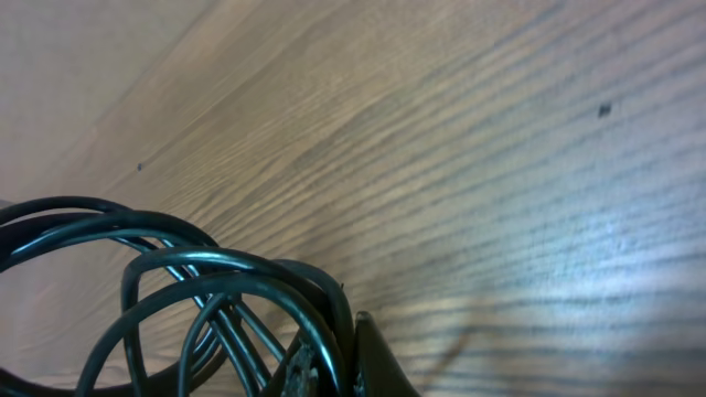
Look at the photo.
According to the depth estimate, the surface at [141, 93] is 0.487 metres from the camera.
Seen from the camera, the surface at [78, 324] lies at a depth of 0.410 metres.
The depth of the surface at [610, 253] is 0.130 metres.
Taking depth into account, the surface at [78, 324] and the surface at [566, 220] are 0.501 metres apart.
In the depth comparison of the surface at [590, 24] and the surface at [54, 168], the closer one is the surface at [590, 24].
